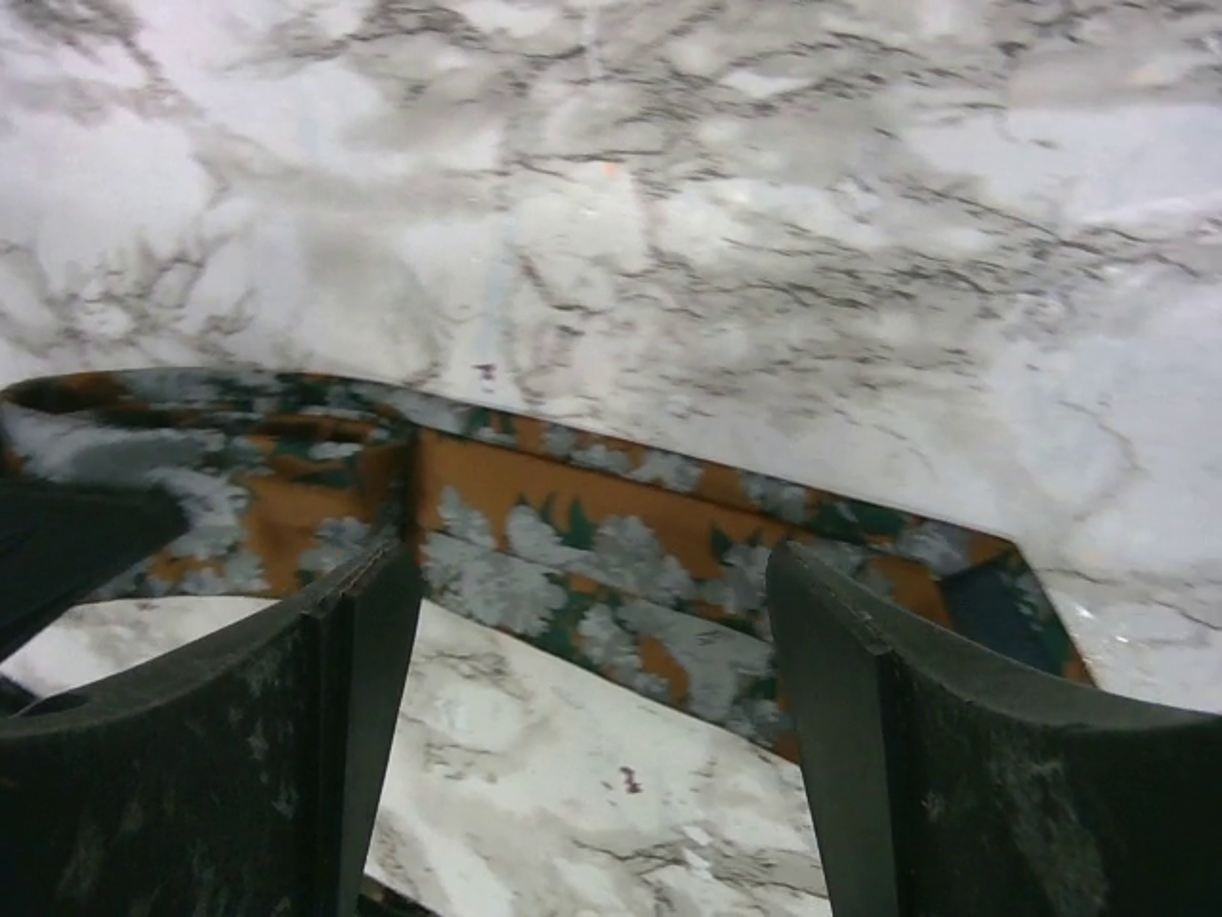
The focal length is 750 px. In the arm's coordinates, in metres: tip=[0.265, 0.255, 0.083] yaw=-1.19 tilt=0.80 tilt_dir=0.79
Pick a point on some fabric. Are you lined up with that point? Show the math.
Fabric: pixel (613, 553)
Spot straight below the gripper: (683, 501)
Error right in the image ≈ -0.021 m
Error up in the image ≈ -0.017 m
Image right, in the arm's axes = (cos(yaw), sin(yaw)) = (cos(-1.19), sin(-1.19)) = (0.372, -0.928)
Image up, in the arm's axes = (-sin(yaw), cos(yaw)) = (0.928, 0.372)
Move = error right × image right + error up × image up = -0.021 × (0.372, -0.928) + (-0.017) × (0.928, 0.372) = (-0.024, 0.013) m
Goal = tip + move = (0.265, 0.255) + (-0.024, 0.013) = (0.241, 0.268) m
Length of the move = √((-0.024)² + 0.013²) = 0.027 m
Lined up (within 0.02 m)? 0.027 ≥ 0.02, so no
